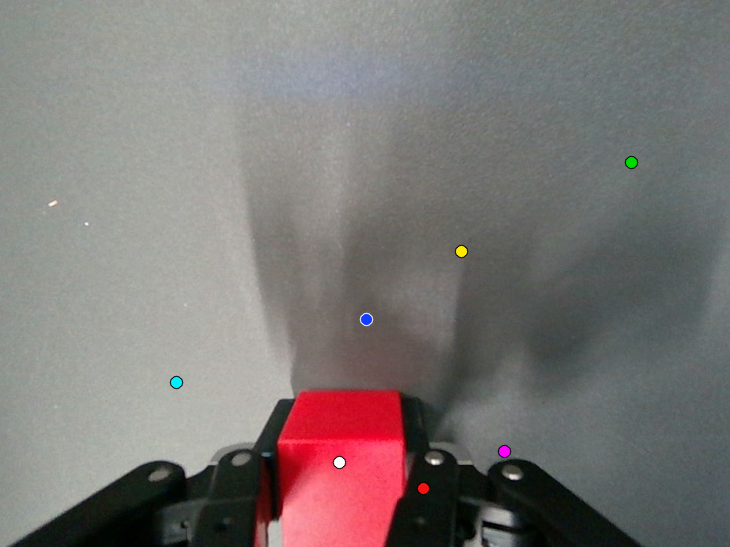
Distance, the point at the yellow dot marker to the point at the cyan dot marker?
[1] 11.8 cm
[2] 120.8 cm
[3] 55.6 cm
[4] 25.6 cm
[1] 11.8 cm

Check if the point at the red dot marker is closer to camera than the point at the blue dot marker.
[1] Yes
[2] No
[1] Yes

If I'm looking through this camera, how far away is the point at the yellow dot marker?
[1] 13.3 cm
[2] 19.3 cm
[1] 13.3 cm

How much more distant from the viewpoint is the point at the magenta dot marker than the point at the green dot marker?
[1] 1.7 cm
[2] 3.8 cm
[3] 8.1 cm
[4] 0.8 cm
[2] 3.8 cm

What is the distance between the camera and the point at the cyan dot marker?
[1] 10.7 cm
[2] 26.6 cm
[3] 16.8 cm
[3] 16.8 cm

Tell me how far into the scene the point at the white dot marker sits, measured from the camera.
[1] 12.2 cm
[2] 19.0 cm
[1] 12.2 cm

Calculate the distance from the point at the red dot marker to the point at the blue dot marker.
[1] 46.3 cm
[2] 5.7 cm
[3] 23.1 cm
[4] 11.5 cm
[2] 5.7 cm

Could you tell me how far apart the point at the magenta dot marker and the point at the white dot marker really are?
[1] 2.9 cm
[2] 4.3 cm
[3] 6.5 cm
[3] 6.5 cm

